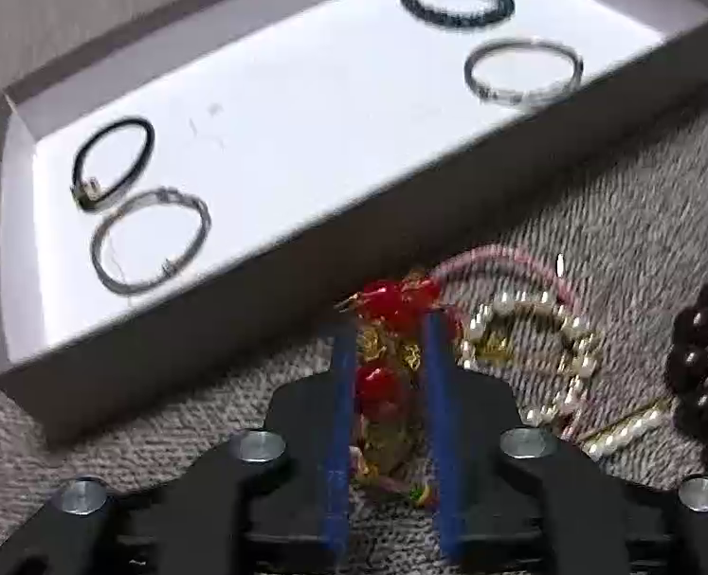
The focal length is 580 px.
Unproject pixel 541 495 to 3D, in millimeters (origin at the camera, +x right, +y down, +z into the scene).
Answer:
(24, 29, 73)

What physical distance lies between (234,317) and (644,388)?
4.71 inches

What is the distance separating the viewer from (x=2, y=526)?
0.137m

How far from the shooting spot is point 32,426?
158 mm

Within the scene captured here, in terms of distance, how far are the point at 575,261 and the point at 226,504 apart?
5.39 inches

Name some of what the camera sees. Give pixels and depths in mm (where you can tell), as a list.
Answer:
- grey box (355, 227): 148 mm
- pearl bracelet (584, 355)
- pink cord (490, 256)
- black cord bracelet (114, 160)

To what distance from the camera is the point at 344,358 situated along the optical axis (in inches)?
4.28

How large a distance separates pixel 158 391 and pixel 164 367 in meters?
0.011

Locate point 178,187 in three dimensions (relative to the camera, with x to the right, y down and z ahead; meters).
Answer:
(-0.068, -0.037, 0.217)

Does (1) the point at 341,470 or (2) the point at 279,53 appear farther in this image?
(2) the point at 279,53

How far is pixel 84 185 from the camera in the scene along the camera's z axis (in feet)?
0.741

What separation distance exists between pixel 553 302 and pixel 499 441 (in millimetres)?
88

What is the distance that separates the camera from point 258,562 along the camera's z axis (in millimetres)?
72

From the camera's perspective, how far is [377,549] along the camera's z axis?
141mm

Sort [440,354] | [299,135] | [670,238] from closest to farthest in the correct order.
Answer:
1. [440,354]
2. [670,238]
3. [299,135]

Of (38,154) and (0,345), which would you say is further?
(38,154)

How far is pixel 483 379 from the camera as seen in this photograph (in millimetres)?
101

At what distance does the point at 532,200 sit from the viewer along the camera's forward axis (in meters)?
0.181
